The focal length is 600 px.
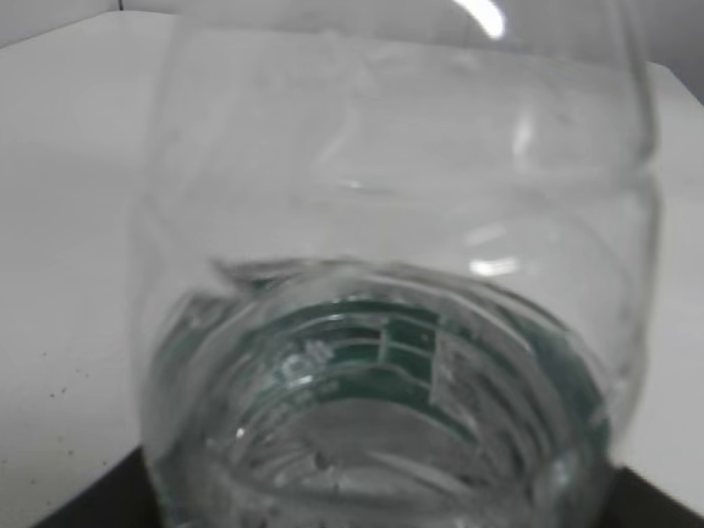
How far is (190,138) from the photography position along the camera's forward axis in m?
0.370

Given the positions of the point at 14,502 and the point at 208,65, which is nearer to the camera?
the point at 14,502

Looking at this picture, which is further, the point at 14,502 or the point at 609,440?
the point at 609,440

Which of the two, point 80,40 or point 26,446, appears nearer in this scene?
point 26,446

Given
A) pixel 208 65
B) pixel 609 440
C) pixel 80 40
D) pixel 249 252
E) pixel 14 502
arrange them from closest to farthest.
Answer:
pixel 14 502 < pixel 609 440 < pixel 249 252 < pixel 208 65 < pixel 80 40

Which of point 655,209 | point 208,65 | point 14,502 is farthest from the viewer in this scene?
point 208,65

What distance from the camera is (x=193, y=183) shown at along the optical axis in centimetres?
32.2

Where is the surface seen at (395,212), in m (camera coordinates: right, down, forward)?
(0.022, -0.027, 0.310)

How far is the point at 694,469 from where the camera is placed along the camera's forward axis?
0.609ft

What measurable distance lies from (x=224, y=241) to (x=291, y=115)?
16.0 centimetres

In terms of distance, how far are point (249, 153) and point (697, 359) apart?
0.251m

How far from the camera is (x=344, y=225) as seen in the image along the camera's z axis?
29.5 cm

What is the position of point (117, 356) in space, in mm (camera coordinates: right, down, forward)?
(-81, 32, 209)

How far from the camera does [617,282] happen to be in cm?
26.7

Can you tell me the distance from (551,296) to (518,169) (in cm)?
13.0

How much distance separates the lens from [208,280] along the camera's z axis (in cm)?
24.8

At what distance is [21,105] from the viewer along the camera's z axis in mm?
401

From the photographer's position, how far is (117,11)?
64.3 centimetres

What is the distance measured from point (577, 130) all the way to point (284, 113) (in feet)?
0.671

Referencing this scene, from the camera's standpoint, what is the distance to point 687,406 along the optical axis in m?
0.208

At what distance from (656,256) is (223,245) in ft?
0.660

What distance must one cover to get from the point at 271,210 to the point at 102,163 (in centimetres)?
10.9

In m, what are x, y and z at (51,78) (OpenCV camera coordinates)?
(-0.224, -0.138, 0.450)
